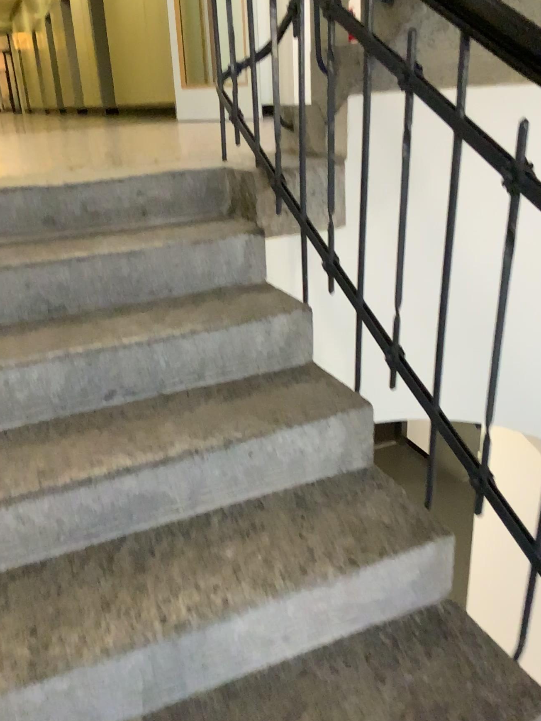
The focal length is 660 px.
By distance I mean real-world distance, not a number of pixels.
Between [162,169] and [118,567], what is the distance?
1.32 m

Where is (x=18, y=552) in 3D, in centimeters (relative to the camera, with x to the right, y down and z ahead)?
(-48, 36, 125)

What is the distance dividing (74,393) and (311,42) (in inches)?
44.4

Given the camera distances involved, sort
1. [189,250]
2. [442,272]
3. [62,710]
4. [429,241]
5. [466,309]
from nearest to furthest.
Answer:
[62,710], [442,272], [189,250], [429,241], [466,309]

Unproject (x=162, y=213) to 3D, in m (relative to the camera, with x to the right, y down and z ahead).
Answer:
(-0.34, -0.46, 2.04)

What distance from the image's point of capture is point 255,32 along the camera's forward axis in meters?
1.91

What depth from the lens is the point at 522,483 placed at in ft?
12.7

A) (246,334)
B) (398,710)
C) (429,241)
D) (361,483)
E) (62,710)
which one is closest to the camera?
(62,710)

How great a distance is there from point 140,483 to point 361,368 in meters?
1.14

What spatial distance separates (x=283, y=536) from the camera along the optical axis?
133cm

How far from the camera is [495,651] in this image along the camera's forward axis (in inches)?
47.7

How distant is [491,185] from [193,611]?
179 centimetres

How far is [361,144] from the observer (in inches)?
73.9

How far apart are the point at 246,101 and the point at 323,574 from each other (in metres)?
1.41

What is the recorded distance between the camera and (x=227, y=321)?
166 cm

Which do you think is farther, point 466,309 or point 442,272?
point 466,309

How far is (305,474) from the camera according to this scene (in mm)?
1459

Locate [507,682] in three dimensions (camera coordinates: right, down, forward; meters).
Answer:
(0.41, 0.56, 1.15)

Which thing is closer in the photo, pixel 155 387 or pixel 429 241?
pixel 155 387

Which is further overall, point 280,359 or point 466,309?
point 466,309

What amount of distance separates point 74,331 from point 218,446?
52cm

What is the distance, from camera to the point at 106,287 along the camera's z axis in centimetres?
175

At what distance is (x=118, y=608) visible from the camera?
1141mm
